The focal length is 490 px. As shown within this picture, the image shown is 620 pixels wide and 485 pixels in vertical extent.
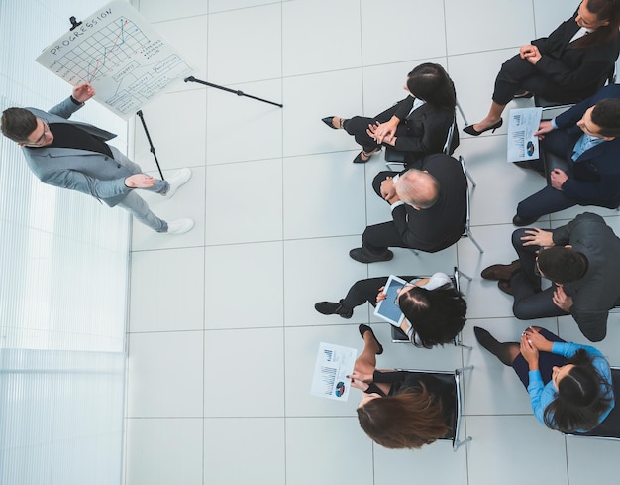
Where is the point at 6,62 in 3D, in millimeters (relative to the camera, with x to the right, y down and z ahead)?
(-1779, -1051, 2850)

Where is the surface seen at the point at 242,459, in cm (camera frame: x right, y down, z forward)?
(-49, 156, 351)

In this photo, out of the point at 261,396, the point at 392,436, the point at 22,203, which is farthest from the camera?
the point at 261,396

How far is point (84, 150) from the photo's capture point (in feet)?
9.74

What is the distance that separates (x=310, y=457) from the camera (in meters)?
3.41

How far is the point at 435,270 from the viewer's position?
3.39m

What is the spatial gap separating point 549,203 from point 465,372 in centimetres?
122

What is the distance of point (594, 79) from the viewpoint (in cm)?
279

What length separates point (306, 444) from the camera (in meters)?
3.42

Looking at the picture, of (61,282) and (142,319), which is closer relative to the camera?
(61,282)

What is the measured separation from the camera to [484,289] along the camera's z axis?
3.32 meters

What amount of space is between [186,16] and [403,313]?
320 cm

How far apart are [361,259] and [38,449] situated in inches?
92.0

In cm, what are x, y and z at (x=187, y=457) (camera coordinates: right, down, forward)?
(-90, 158, 358)

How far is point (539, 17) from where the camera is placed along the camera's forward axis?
3543 millimetres

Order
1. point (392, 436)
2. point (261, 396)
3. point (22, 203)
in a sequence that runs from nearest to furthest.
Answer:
point (392, 436)
point (22, 203)
point (261, 396)

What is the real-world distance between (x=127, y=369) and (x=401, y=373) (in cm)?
214

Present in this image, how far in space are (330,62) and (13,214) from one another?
2.48 meters

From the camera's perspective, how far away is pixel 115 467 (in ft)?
11.6

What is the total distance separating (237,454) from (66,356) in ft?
4.48

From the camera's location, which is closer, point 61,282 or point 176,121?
point 61,282

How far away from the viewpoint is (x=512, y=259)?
10.9 ft

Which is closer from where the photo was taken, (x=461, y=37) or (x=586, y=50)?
(x=586, y=50)
